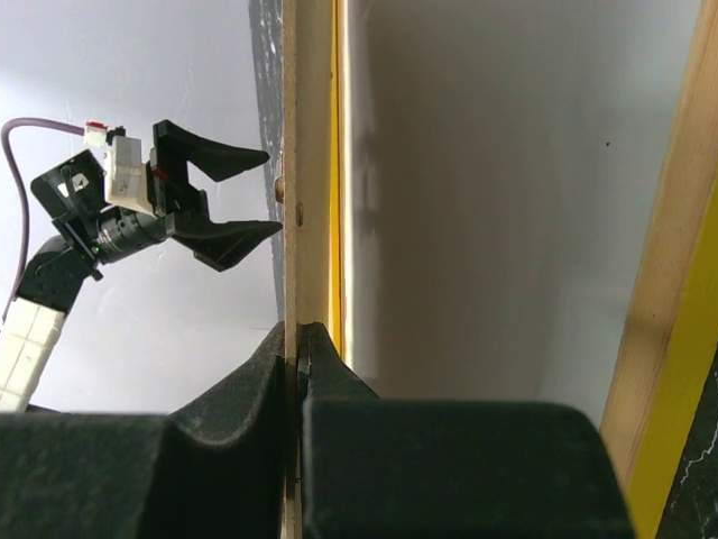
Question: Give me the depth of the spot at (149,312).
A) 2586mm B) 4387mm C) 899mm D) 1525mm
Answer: C)

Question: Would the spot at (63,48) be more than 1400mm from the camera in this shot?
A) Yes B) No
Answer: B)

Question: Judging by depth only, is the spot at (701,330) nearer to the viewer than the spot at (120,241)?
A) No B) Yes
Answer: B)

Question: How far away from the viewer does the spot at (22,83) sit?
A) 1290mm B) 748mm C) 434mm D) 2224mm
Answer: B)

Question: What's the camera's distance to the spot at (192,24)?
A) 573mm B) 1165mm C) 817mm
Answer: C)

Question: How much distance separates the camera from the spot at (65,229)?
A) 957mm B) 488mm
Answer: B)

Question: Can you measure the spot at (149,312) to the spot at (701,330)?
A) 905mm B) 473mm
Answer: A)

